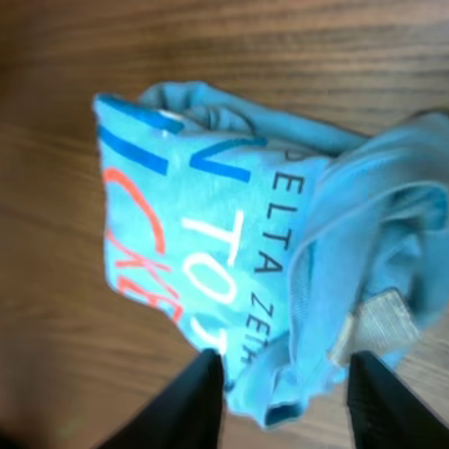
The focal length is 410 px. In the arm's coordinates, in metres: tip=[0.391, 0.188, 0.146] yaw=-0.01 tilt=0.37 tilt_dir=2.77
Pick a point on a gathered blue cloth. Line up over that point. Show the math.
Gathered blue cloth: at (283, 216)
Where the gripper would land: (354, 250)
Error right in the image ≈ -0.038 m
Error up in the image ≈ 0.007 m
Image right, in the arm's axes = (cos(yaw), sin(yaw)) = (cos(-0.01), sin(-0.01)) = (1.000, -0.010)
Image up, in the arm's axes = (-sin(yaw), cos(yaw)) = (0.010, 1.000)
Move = error right · image right + error up · image up = -0.038 · (1.000, -0.010) + 0.007 · (0.010, 1.000) = (-0.038, 0.007) m
Goal = tip + move = (0.391, 0.188) + (-0.038, 0.007) = (0.353, 0.195) m
Length of the move = √((-0.038)² + 0.007²) = 0.039 m
Lined up before the move (within 0.02 m)? 0.039 ≥ 0.02, so no
